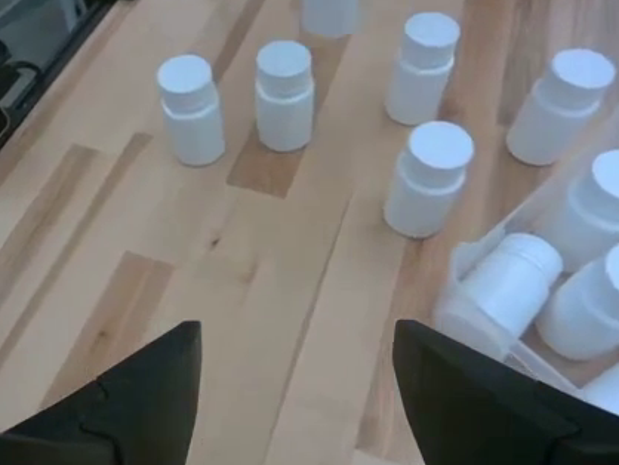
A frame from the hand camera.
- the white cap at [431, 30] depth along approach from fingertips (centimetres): 25.2
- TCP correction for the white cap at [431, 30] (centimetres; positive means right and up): [10.6, 8.5]
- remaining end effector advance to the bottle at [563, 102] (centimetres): 21.7
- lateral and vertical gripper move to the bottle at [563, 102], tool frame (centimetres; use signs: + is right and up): [18.2, 4.1]
